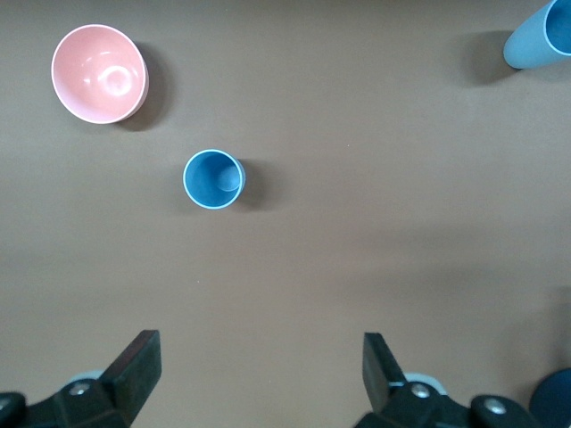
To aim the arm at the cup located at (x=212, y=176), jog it 4.1 inches to the left and 3.0 inches up.
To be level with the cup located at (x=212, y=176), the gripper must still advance 15.7 inches.
